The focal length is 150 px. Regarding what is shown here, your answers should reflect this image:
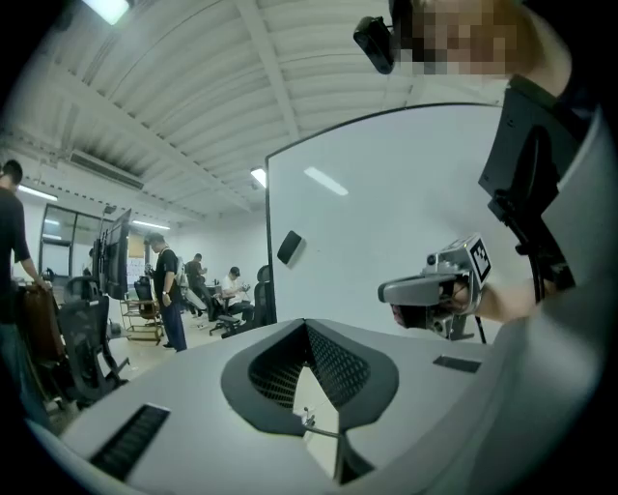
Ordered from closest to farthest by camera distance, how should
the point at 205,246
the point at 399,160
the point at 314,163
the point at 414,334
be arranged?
the point at 414,334 < the point at 399,160 < the point at 314,163 < the point at 205,246

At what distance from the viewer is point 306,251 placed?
50.4 cm

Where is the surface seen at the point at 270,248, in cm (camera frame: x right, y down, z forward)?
(-13.7, 1.8, 57.5)

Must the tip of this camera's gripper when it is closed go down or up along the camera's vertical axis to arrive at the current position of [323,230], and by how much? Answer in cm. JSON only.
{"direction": "up", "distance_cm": 10.0}

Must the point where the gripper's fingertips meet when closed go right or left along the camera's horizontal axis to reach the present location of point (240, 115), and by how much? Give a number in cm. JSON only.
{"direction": "left", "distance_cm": 78.0}

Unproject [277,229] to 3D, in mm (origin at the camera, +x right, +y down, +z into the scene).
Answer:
(-108, -58, 566)

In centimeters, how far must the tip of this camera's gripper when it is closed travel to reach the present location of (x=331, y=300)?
37.5

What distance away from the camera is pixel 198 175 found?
2042 mm

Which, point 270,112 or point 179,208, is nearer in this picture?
point 270,112

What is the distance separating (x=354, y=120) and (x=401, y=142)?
0.686 ft

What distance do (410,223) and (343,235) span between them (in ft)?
0.69

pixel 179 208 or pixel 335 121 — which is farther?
pixel 179 208

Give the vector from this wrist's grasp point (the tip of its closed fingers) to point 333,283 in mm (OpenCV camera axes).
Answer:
(84, 73, 346)

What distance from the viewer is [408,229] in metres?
0.38

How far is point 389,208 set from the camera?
404 mm

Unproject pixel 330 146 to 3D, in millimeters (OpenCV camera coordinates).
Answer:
(99, -380, 500)

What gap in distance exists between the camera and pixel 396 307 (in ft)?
0.63

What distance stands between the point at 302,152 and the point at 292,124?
1.32m

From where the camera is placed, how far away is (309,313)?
48.0 centimetres

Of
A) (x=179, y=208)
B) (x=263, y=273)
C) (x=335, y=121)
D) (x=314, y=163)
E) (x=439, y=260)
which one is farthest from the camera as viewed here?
(x=179, y=208)

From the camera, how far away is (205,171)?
2.18m

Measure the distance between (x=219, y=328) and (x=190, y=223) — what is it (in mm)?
3532

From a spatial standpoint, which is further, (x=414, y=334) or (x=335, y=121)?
(x=335, y=121)

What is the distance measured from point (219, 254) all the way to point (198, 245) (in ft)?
2.96

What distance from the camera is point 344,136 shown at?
1.574 feet

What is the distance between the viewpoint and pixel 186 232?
4.03m

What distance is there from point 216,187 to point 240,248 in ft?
5.89
